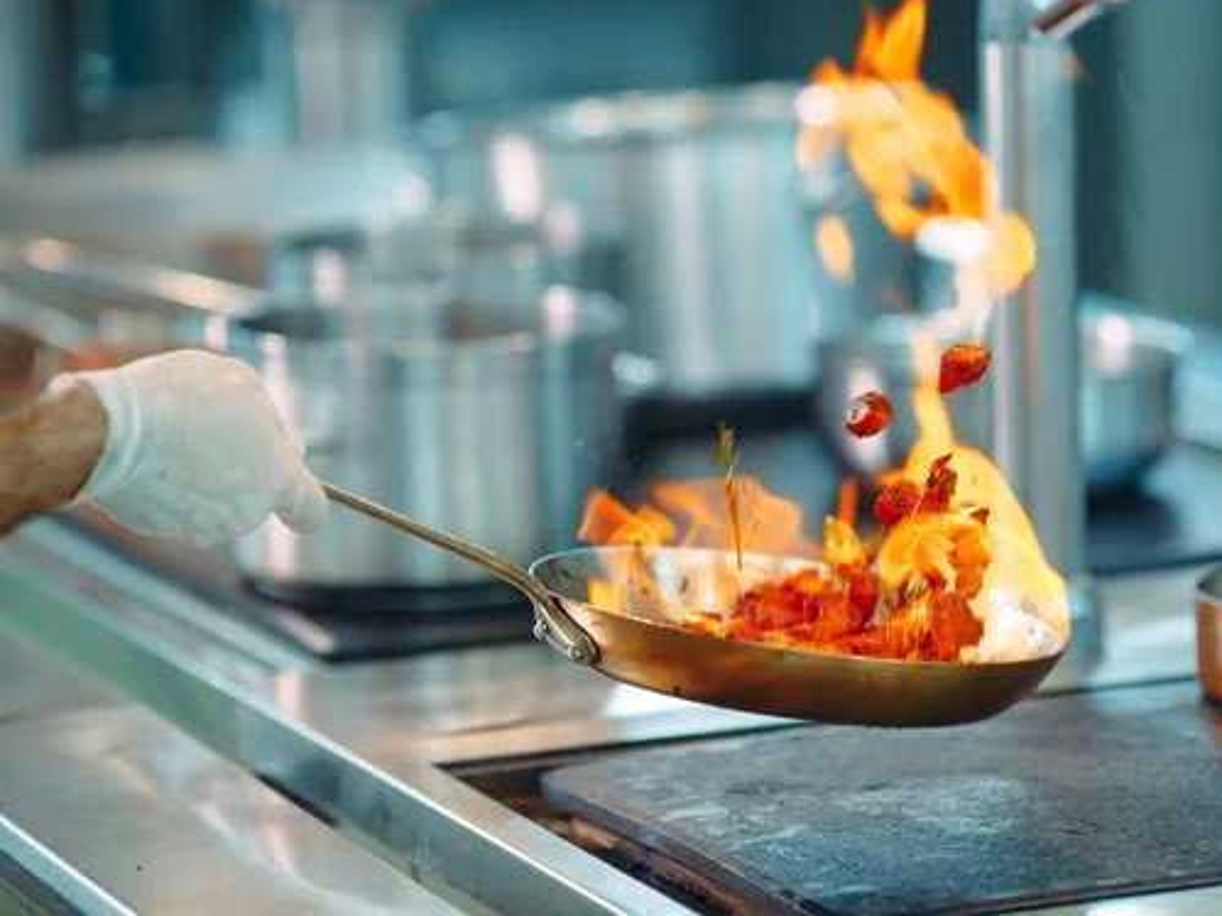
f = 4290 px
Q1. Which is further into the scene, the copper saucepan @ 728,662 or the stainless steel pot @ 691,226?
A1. Looking at the copper saucepan @ 728,662 and the stainless steel pot @ 691,226, the one further back is the stainless steel pot.

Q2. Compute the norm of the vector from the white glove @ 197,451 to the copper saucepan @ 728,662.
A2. Measured point to point, the white glove @ 197,451 and the copper saucepan @ 728,662 are 0.29 metres apart.

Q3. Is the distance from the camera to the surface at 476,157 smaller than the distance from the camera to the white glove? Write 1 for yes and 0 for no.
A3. 0

